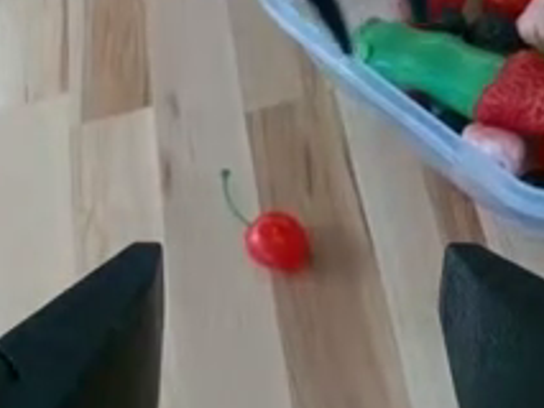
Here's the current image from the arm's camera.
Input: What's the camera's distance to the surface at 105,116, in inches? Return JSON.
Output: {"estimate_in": 15.9}
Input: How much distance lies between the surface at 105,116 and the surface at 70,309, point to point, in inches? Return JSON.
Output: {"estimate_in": 13.0}
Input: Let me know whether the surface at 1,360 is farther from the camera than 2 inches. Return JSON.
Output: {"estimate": true}
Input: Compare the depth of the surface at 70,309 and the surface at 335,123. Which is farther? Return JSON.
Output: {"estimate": "surface at 335,123"}
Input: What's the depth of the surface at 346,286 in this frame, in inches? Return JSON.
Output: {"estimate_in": 13.2}
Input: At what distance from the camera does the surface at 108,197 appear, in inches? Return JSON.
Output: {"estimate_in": 15.0}
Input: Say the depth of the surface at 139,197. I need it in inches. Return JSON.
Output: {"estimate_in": 14.8}
